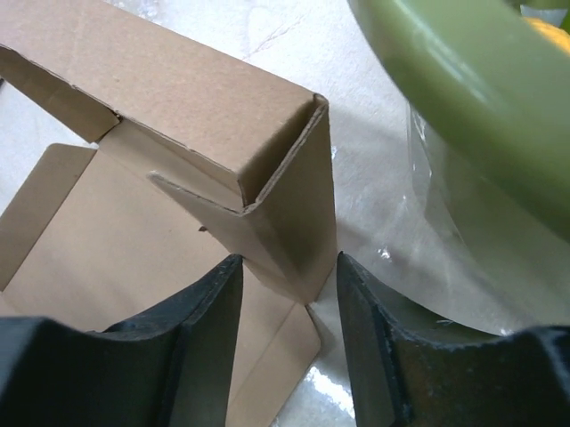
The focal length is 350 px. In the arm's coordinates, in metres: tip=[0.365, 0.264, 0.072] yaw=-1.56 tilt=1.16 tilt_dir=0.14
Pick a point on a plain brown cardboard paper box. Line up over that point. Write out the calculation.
Plain brown cardboard paper box: at (232, 137)
Where the gripper would land: (288, 260)
Gap right in the image ≈ 0.007 m, after correcting for the viewing angle (in raw pixels, the point is left of the landing spot)
Gap up in the image ≈ 0.020 m
Image right, in the arm's axes = (cos(yaw), sin(yaw)) = (cos(-1.56), sin(-1.56)) = (0.011, -1.000)
Image up, in the arm's axes = (-sin(yaw), cos(yaw)) = (1.000, 0.011)
Move = gap right * image right + gap up * image up = 0.007 * (0.011, -1.000) + 0.020 * (1.000, 0.011) = (0.020, -0.007) m
Goal = tip + move = (0.365, 0.264) + (0.020, -0.007) = (0.385, 0.257) m
Length of the move = sqrt(0.020^2 + (-0.007)^2) = 0.021 m
Lined up before the move (within 0.02 m)? 0.021 >= 0.02, so no
